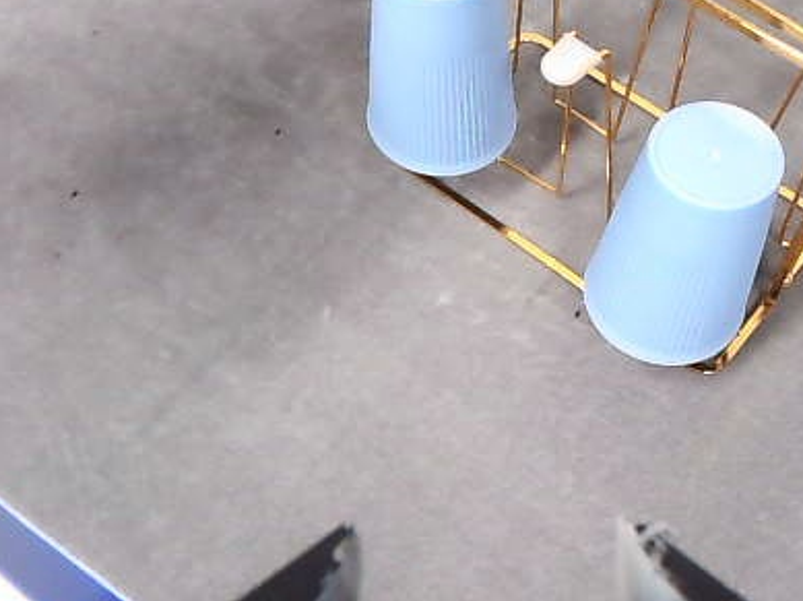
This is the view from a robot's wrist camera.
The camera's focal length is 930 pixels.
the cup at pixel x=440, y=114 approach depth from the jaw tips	35.2 cm
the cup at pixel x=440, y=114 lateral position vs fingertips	3.1 cm left
